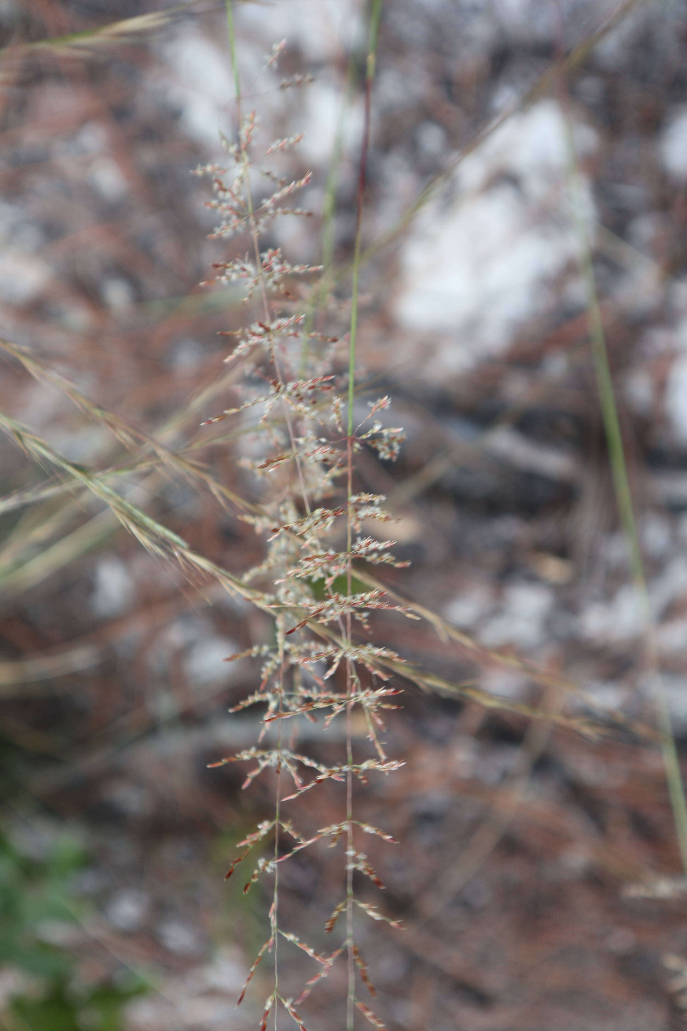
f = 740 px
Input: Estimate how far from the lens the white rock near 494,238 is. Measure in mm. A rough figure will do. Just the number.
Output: 322
